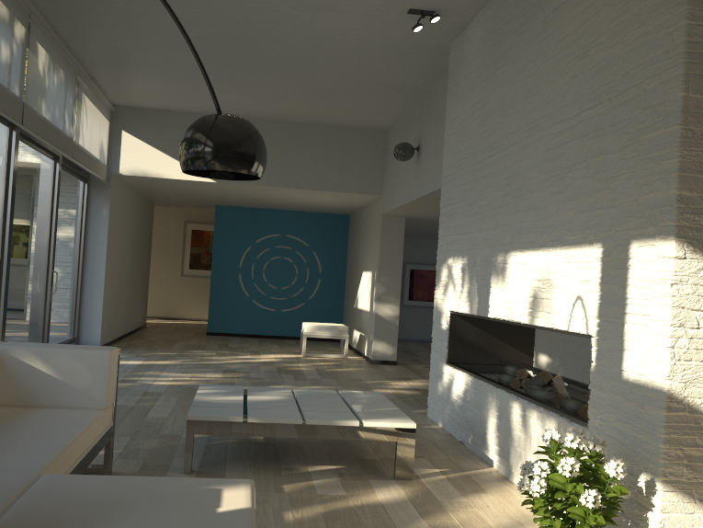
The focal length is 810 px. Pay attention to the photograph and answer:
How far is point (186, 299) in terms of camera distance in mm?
17459

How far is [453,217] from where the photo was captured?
6218 mm

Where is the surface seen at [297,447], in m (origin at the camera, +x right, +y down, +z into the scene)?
(-0.34, 1.14, 5.09)

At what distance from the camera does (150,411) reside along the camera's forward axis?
605 cm

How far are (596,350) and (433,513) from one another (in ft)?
3.52

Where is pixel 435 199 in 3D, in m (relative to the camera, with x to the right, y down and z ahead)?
(0.86, -0.67, 8.36)

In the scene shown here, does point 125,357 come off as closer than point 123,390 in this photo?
No

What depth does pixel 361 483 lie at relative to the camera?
4273mm

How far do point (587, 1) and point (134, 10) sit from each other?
12.6 ft

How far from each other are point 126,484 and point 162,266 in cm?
1520

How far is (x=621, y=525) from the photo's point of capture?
3200mm

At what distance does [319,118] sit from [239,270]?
14.5 feet

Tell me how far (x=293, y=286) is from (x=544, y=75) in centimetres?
981

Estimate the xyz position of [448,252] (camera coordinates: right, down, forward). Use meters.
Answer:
(0.75, -0.09, 6.27)

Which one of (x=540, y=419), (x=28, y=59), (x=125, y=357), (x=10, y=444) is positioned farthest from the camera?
(x=125, y=357)

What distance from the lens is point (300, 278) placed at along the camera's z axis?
13931mm

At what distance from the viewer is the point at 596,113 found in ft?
12.1

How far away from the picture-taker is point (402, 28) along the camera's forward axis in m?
6.36

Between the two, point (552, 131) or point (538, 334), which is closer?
point (552, 131)

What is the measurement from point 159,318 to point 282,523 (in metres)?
14.4

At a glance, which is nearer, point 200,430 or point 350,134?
point 200,430

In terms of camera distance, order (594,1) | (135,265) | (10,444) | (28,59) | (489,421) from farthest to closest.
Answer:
1. (135,265)
2. (28,59)
3. (489,421)
4. (594,1)
5. (10,444)

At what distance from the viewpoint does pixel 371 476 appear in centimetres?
443
